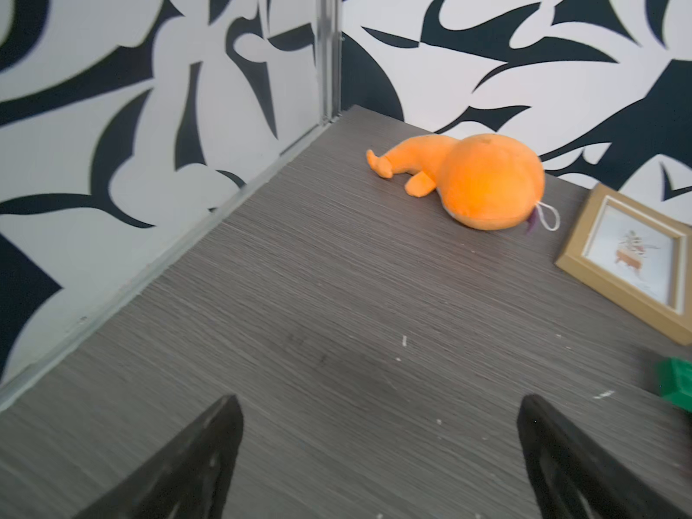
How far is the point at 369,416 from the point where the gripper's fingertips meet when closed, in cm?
15.3

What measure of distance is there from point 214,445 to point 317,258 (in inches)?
9.56

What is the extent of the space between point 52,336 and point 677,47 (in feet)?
2.37

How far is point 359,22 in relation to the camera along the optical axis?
1.497ft

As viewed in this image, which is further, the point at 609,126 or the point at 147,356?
the point at 609,126

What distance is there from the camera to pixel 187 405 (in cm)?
23.4

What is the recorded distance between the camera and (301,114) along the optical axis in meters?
0.48

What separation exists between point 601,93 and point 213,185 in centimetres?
54.6

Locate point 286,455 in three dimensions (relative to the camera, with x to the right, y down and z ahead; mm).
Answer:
(-41, 131, 217)

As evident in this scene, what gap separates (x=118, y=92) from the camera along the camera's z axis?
276 mm

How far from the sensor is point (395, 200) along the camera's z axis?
1.278 feet

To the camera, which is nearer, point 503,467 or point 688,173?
point 503,467

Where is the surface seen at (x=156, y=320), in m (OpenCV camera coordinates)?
(-0.164, 0.050, 0.276)

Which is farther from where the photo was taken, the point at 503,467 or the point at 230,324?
the point at 230,324

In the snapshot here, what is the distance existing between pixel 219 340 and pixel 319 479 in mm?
132

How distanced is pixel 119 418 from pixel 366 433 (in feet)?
0.59

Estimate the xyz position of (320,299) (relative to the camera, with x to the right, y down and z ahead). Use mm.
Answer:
(-23, 37, 293)

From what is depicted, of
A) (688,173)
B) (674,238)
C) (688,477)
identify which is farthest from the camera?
(688,173)

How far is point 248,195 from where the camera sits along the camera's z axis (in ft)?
1.26

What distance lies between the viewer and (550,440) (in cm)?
7.1

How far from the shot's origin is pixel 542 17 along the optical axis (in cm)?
34.5

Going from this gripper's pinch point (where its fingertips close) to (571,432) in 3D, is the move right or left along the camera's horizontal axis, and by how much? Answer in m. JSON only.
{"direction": "right", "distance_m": 0.045}

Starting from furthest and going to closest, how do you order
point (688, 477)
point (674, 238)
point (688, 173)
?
point (688, 173) → point (674, 238) → point (688, 477)

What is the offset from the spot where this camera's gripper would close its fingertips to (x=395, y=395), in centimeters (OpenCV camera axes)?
(3.3, 5.9, 14.7)

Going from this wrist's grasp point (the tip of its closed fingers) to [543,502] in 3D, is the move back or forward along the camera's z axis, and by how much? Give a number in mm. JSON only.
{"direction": "back", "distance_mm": 21}

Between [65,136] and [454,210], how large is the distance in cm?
36.8

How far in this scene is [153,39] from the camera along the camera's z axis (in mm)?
279
